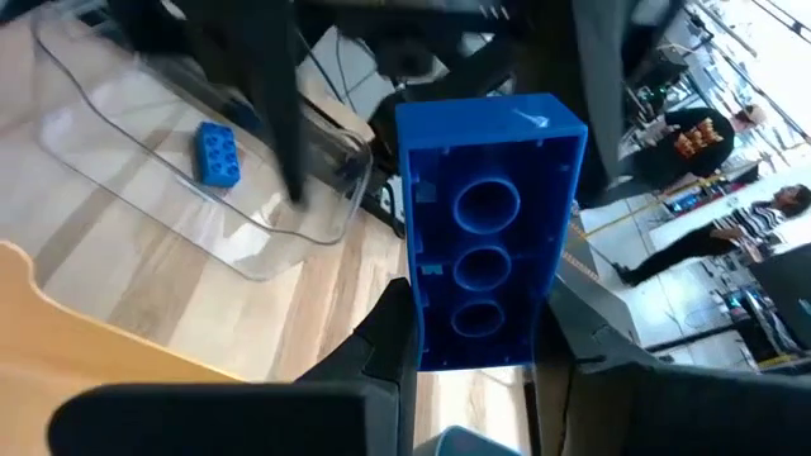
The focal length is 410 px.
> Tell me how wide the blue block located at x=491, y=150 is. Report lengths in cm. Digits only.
3.0
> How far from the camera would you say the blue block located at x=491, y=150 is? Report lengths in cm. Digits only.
7.3
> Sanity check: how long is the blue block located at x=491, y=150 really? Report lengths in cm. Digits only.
5.5
